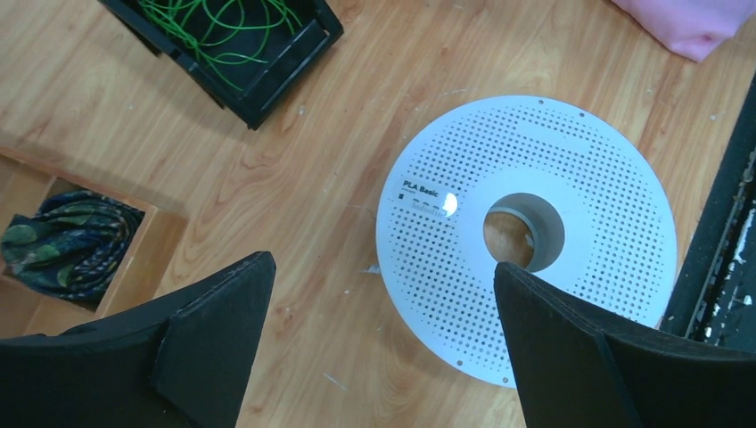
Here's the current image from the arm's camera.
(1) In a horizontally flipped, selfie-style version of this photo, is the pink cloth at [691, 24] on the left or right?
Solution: left
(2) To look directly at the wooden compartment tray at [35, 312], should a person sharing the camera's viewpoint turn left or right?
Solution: left
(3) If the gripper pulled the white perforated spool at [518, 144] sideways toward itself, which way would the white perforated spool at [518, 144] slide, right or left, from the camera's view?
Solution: left
